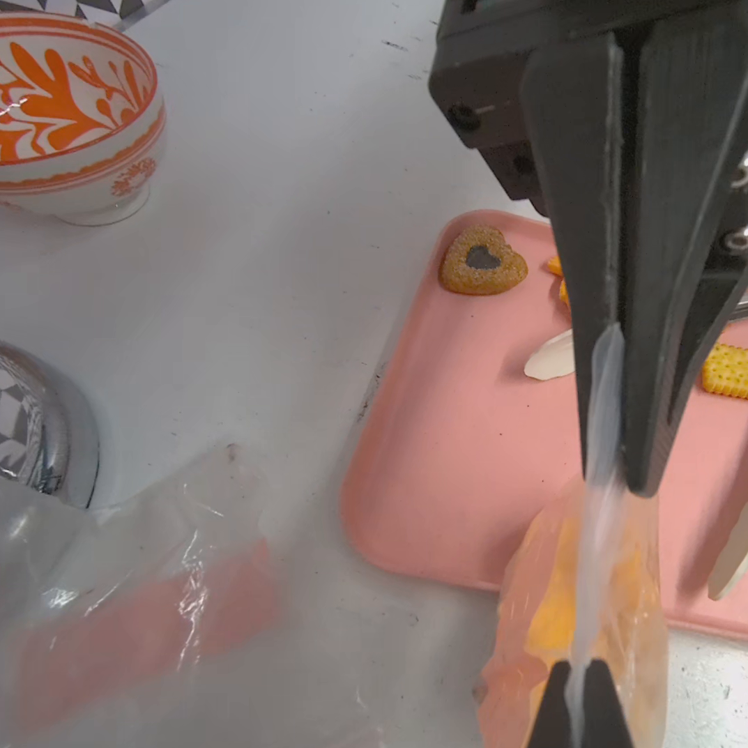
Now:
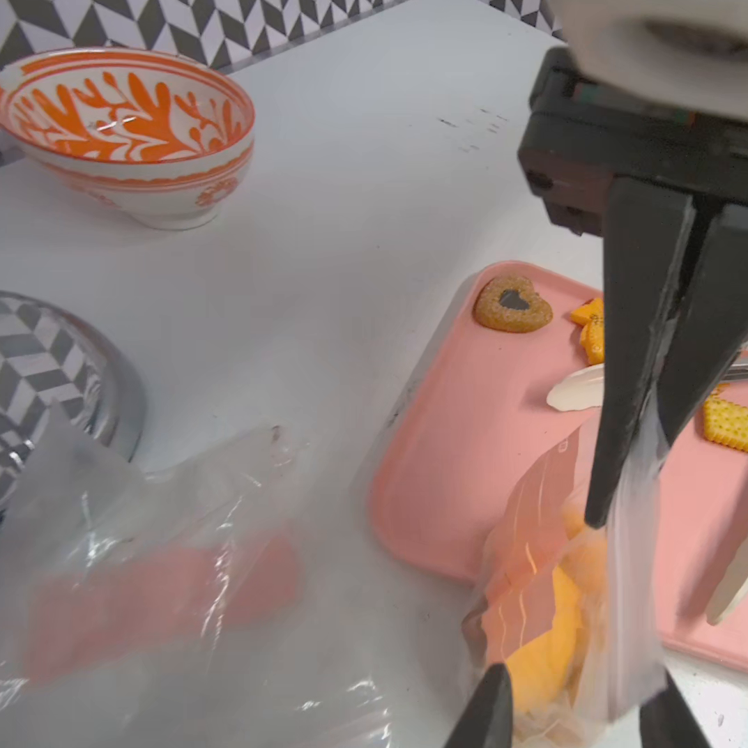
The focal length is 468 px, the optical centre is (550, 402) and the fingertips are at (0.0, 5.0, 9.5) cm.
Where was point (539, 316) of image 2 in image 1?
[512, 273]
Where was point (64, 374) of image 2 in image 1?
[5, 405]
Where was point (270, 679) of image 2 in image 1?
[259, 704]
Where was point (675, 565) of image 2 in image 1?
[676, 536]
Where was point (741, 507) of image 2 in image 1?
[744, 464]
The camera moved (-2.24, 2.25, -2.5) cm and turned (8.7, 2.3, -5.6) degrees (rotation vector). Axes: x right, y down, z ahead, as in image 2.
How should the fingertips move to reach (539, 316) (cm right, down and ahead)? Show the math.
In image 1: (512, 273)
Lens distortion: small
With the camera's turn undone = (512, 273) rotated by (-8.7, -2.3, 5.6) degrees = (503, 343)
Parallax in x = 503 - 539 = -36 px
Pixels from centre = 503 - 550 = -47 px
Depth = (focal length * move right - pixels from centre * move ahead) / parallax = (468 * (-2.24) - (-47) * (-2.5)) / (-36) = (-1048.32 - 117.5) / (-36) = -1165.82 / (-36) = 32.4 cm
Right of the camera ~ -0.8 cm
Down from the camera ~ -5.6 cm
From the fingertips = (right, down, depth) - fingertips = (-0.8, -5.6, 32.4) - (0.0, 5.0, 9.5) = (-0.8, -10.6, 22.9) cm
Is that point where the fingertips would close? no
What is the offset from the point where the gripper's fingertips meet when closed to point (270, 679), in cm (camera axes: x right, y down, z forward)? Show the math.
In image 1: (259, 704)
Lens distortion: small
With the camera's turn undone = (259, 704) rotated by (-8.7, -2.3, 5.6) degrees = (159, 791)
Parallax in y = 791 - 679 = 112 px
Pixels from centre = 791 - 402 = 389 px
Depth = (focal length * move down - pixels from centre * move ahead) / parallax = (468 * 2.25 - 389 * (-2.5)) / 112 = (1053 - (-972.5)) / 112 = 2025.5 / 112 = 18.1 cm
Right of the camera ~ -11.0 cm
Down from the camera ~ 10.1 cm
From the fingertips = (right, down, depth) - fingertips = (-11.0, 10.1, 18.1) - (0.0, 5.0, 9.5) = (-11.0, 5.1, 8.6) cm
Is that point where the fingertips would close? no
